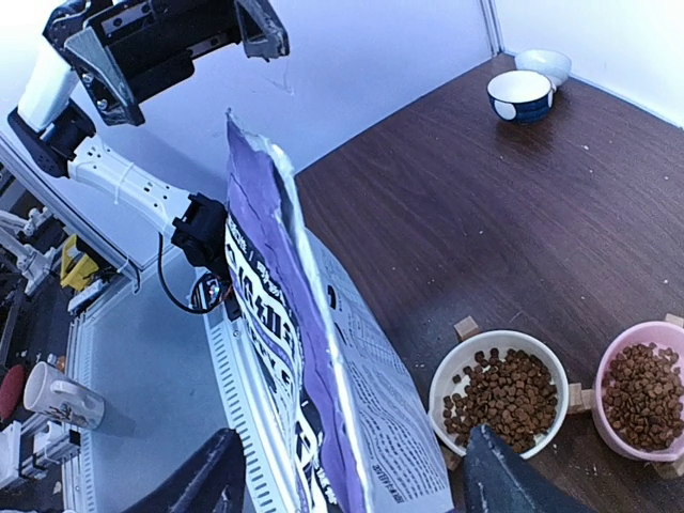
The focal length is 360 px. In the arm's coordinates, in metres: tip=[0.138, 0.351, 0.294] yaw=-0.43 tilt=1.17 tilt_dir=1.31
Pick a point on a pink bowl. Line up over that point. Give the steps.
Pink bowl: pixel (642, 333)
Spot straight below the gripper: (462, 488)
Offset right in the picture ≈ 0.203 m
Offset up in the picture ≈ 0.093 m
Picture right, in the arm's axes = (cos(yaw), sin(yaw)) = (cos(-0.43), sin(-0.43)) = (0.909, -0.417)
Picture up, in the arm's axes = (-sin(yaw), cos(yaw)) = (0.417, 0.909)
Move = offset right × picture right + offset up × picture up = 0.203 × (0.909, -0.417) + 0.093 × (0.417, 0.909) = (0.223, 0.000) m
Goal = tip + move = (0.138, 0.351) + (0.223, 0.000) = (0.361, 0.351) m
Length of the move = √(0.223² + 0.000²) = 0.223 m
Lined up already (within 0.02 m)? 0.223 ≥ 0.02, so no
